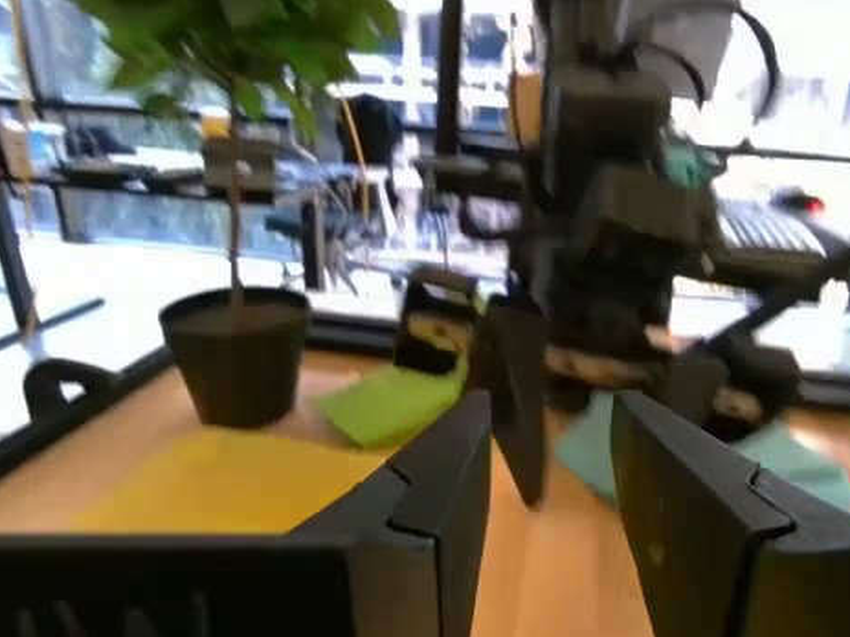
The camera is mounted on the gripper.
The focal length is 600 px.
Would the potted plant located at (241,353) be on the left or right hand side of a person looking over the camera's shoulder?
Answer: left
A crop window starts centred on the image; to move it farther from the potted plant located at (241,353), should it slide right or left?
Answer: right
